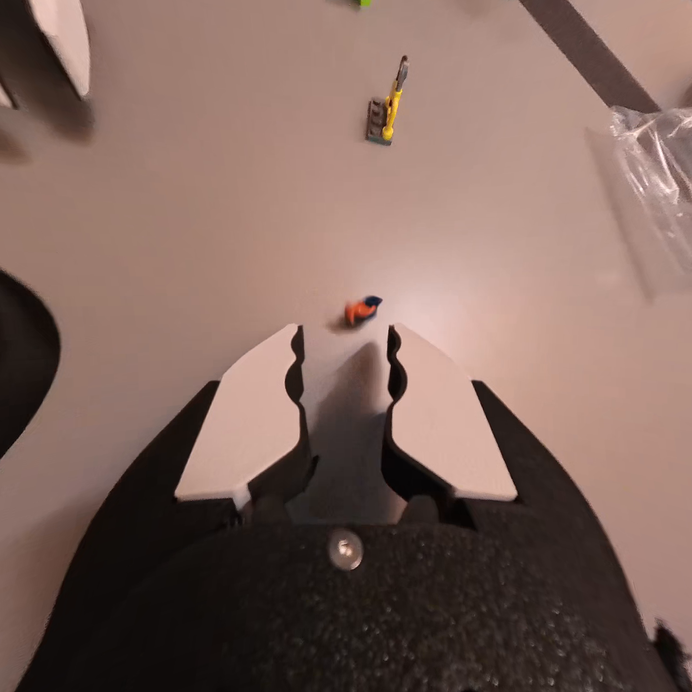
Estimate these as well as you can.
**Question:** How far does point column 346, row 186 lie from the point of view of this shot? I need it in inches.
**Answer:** It's about 7.0 in away.

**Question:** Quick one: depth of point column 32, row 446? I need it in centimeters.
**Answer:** It's roughly 12.5 cm from the lens.

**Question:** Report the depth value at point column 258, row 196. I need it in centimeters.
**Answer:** Maybe 16.7 cm.

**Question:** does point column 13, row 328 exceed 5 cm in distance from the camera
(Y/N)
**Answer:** Y

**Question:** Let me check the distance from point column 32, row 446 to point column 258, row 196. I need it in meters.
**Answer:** I'd say 0.160 m.

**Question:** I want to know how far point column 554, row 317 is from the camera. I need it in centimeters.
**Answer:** About 18.2 cm from the camera.

